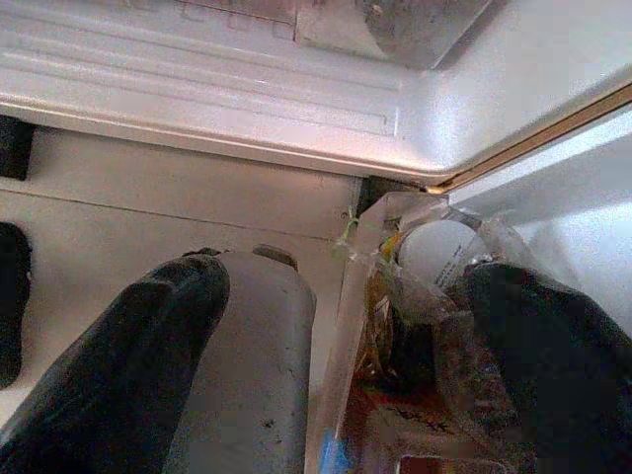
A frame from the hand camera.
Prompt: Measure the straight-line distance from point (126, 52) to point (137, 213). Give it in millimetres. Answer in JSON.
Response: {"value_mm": 194}

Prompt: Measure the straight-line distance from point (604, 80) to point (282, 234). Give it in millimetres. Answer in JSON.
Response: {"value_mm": 381}

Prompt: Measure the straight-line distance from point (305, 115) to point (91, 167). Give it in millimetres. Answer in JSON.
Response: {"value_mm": 289}

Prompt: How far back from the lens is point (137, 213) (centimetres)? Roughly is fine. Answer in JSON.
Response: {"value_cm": 52}

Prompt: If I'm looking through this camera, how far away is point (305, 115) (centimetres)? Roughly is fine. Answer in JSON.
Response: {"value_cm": 45}

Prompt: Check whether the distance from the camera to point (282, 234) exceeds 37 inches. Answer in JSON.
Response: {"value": false}

